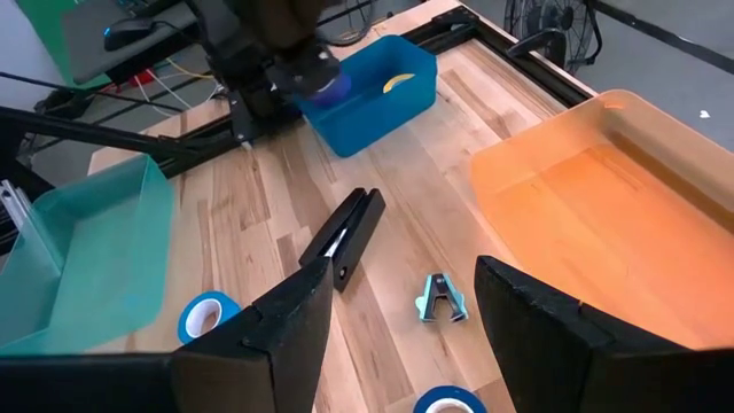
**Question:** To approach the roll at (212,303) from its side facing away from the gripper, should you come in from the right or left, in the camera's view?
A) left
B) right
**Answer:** A

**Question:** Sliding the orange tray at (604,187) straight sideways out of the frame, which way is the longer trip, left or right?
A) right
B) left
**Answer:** B

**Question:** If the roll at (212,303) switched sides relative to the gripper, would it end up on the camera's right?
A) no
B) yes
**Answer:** B

